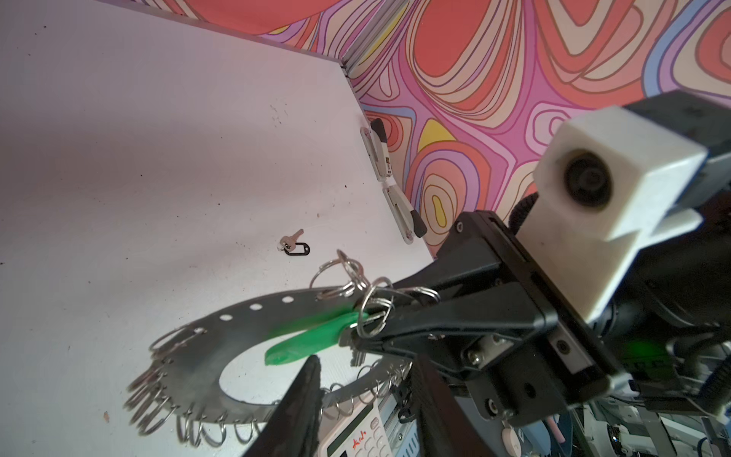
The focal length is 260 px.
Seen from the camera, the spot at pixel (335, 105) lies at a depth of 67.4 centimeters.
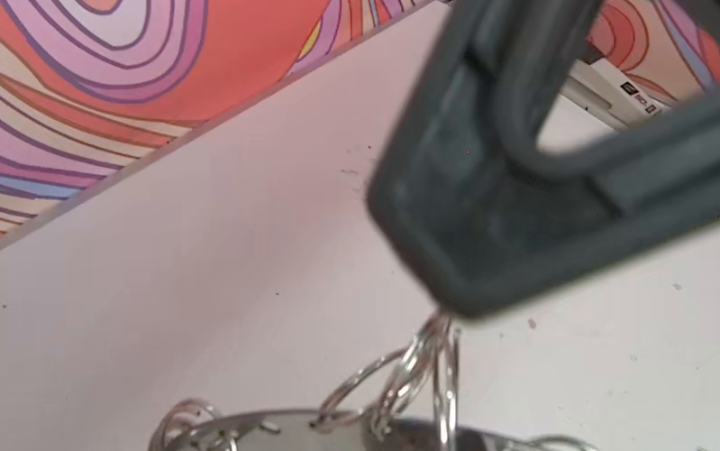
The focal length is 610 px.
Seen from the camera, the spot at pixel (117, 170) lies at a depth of 65.9 centimeters.
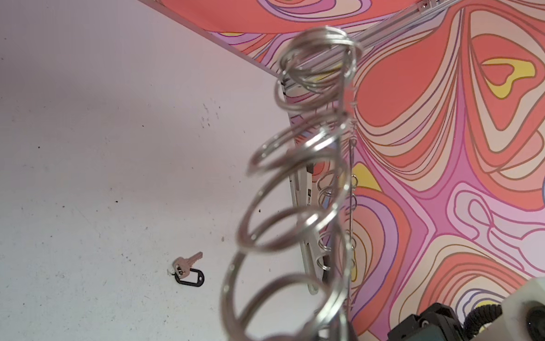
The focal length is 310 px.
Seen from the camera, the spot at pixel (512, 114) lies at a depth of 60.2 centimeters.
